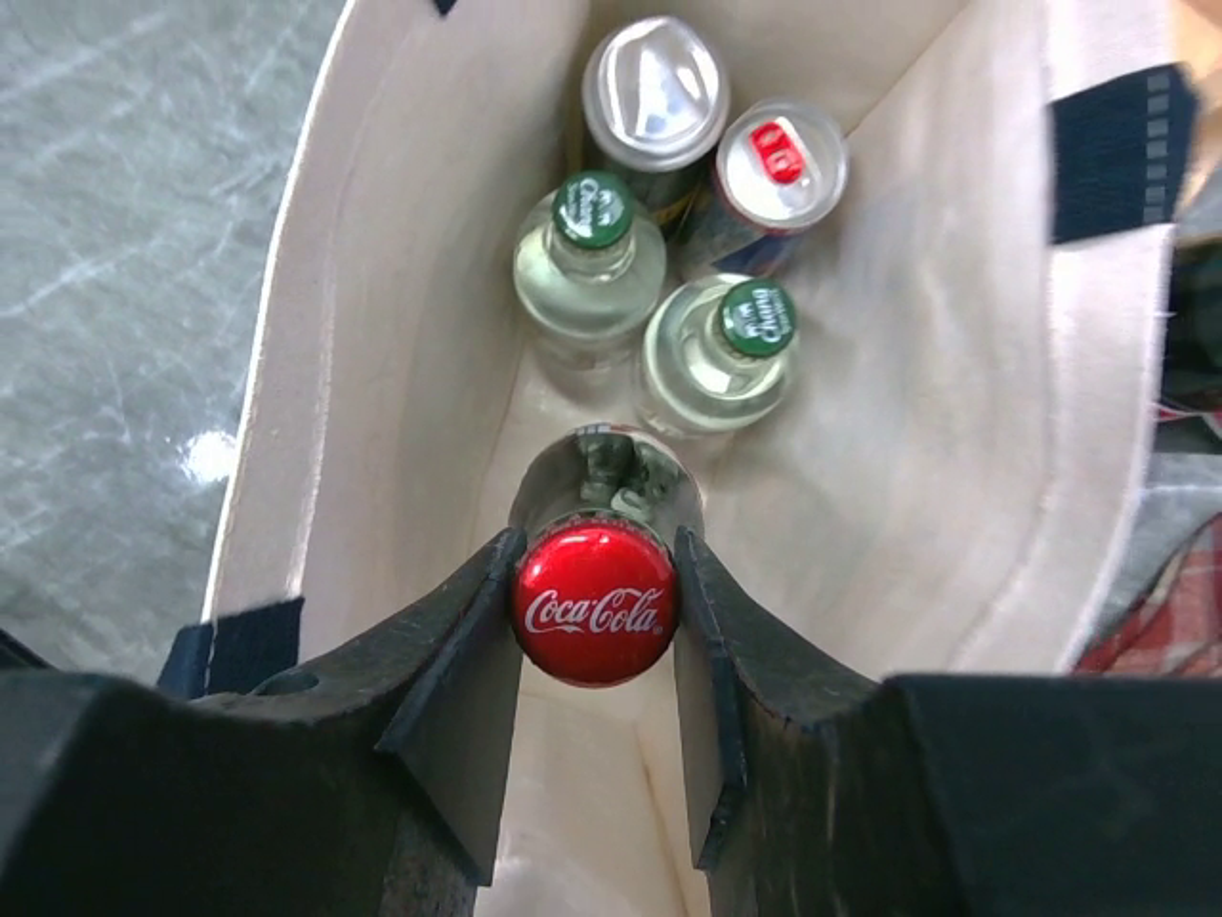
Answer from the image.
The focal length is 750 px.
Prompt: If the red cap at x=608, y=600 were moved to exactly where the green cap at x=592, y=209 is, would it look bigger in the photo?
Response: no

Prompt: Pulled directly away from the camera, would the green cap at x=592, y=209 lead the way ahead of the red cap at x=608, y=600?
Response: yes

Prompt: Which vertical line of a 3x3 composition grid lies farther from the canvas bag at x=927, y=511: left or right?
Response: left

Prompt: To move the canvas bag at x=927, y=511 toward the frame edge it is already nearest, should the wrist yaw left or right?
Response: left

